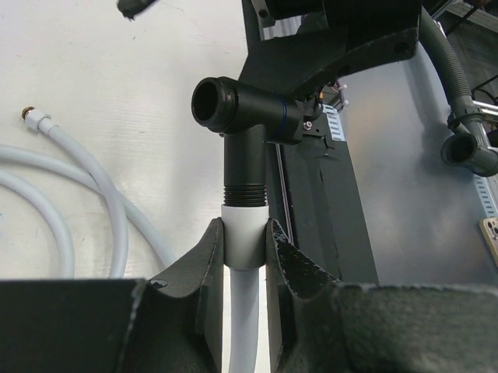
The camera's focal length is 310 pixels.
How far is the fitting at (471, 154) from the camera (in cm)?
59.8
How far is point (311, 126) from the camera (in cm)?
50.6
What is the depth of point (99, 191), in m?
0.34
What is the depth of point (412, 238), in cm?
51.7
